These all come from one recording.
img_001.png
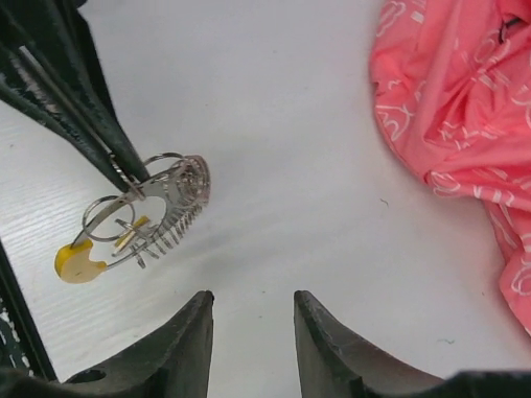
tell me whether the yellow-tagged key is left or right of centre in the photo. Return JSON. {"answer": "left"}
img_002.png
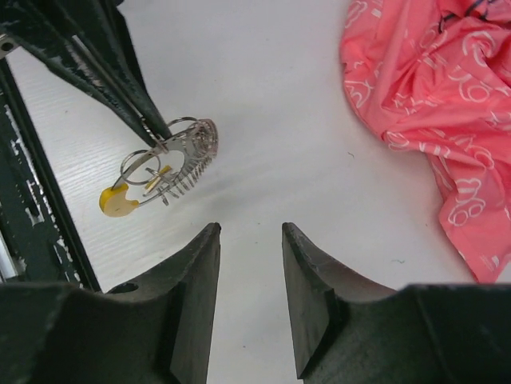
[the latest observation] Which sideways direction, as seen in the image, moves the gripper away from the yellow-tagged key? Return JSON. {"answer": "right"}
